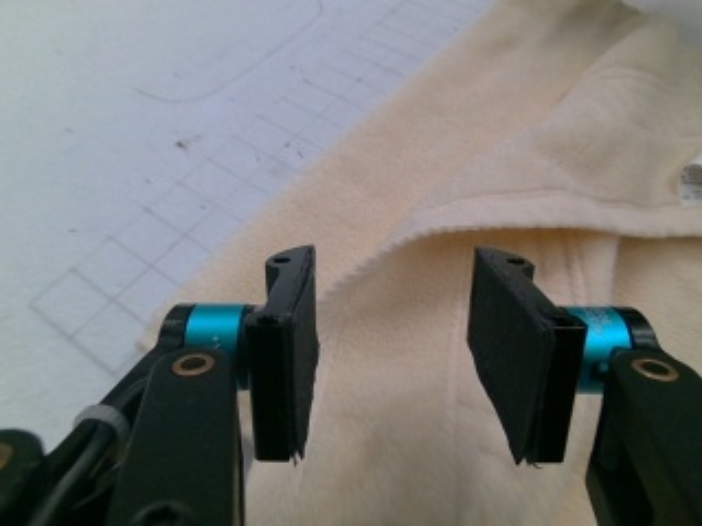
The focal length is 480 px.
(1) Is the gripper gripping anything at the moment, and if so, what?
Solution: Nothing, its jaws are open.
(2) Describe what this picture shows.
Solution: An open robot gripper with two black fingers is over a cream-coloured cloth, which lies on a white surface marked with grid lines.
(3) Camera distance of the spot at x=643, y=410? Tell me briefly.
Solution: The depth is 2.4 inches.
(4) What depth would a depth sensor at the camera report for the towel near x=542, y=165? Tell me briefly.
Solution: About 8.5 inches from the camera.
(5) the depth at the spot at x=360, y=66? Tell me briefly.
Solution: Close to 11.0 inches.
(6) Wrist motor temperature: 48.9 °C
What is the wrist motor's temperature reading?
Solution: 48.9 °C
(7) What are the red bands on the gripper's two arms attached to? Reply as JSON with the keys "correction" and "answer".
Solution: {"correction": "The bands are teal-blue, not red.", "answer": "They are attached to the black parts of the gripper, next to the finger pads."}
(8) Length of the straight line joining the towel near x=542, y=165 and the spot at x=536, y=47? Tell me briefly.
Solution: Approximately 4.9 inches.
